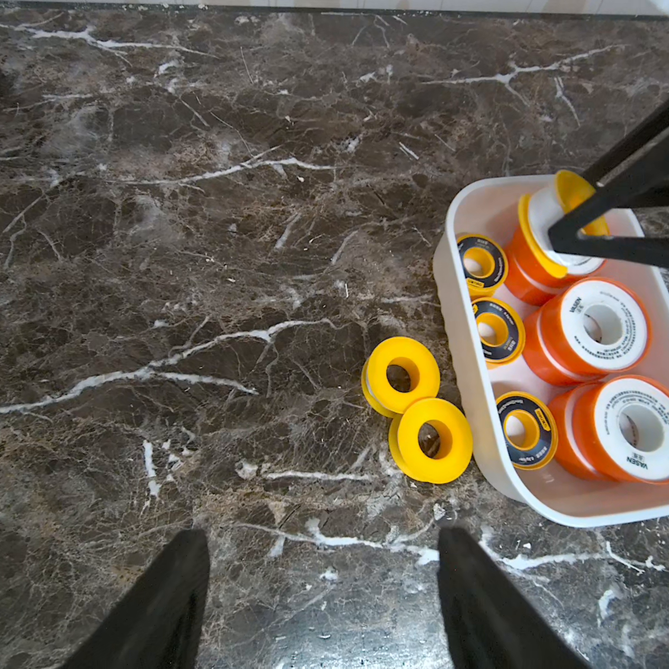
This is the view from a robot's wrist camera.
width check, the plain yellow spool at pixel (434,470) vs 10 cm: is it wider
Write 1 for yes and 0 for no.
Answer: 0
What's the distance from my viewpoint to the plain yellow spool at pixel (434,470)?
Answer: ~27.4 cm
